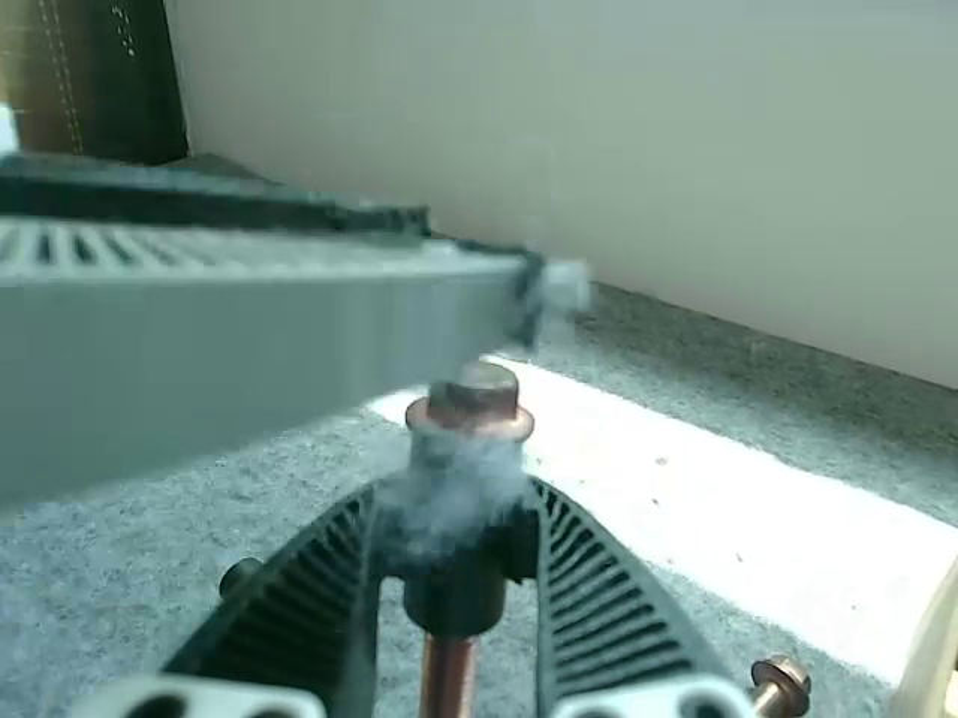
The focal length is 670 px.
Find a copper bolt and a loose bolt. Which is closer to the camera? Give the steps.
Copper bolt: pixel (475, 406), depth ≈ 10.7 cm
Loose bolt: pixel (780, 684), depth ≈ 22.5 cm
Compare the depths: 10.7 < 22.5
Closer: copper bolt
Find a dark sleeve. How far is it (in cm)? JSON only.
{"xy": [451, 588], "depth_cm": 11.2}
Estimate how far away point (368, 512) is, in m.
0.11
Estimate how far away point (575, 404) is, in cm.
37.6
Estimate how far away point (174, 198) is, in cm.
9.8
